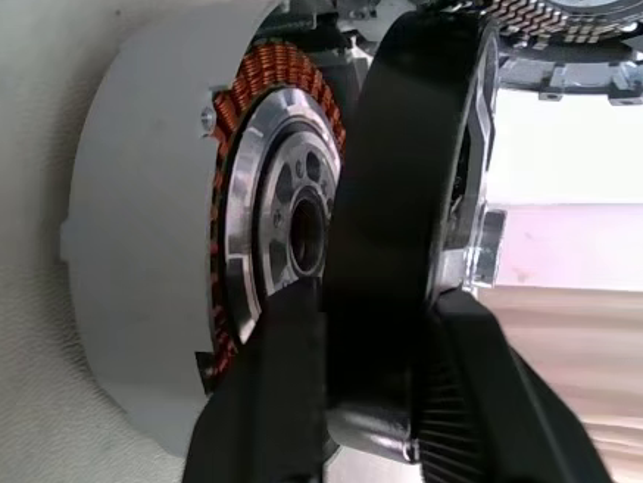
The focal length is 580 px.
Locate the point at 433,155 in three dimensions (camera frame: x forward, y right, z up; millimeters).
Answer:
(82, 16, 12)

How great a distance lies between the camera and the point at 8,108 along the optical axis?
0.279 feet

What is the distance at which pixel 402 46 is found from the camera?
9.7 centimetres

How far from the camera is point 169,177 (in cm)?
9.0

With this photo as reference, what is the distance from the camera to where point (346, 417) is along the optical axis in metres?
0.089

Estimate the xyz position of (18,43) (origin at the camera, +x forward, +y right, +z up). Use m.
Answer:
(0.087, -0.047, 0.031)

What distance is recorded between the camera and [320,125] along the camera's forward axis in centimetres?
14.3

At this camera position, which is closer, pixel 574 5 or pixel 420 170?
pixel 420 170

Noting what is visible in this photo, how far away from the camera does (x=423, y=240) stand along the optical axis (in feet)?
0.259

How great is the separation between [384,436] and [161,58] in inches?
2.90

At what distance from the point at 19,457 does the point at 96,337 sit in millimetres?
21

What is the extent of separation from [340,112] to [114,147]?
0.079m

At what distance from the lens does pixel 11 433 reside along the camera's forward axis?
3.42 inches

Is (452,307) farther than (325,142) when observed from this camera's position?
No

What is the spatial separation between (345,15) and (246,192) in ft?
0.155

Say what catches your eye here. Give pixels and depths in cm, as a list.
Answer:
- motor housing [144, 258]: 9.0 cm

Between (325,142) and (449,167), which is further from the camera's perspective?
(325,142)

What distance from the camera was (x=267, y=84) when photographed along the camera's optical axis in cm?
11.5
